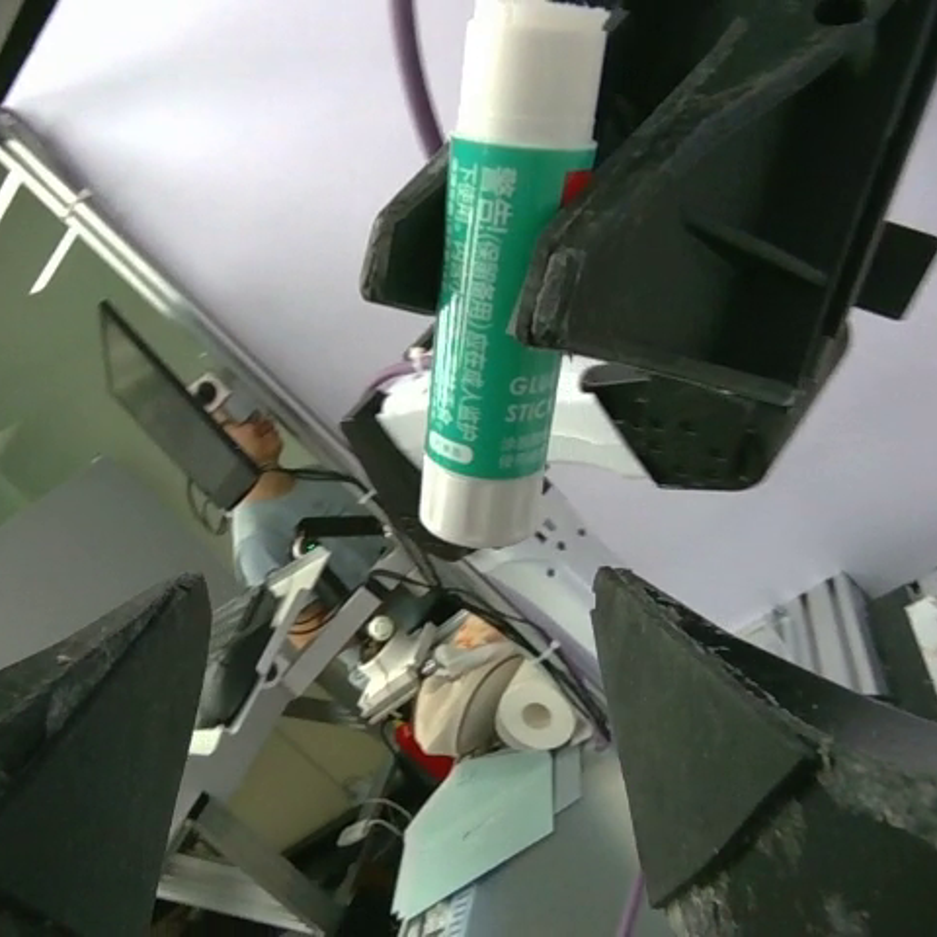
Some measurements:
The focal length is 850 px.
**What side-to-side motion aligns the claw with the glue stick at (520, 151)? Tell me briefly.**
Best guess: 1.6cm to the right.

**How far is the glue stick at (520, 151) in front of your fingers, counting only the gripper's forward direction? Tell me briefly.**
It's 1.9cm.

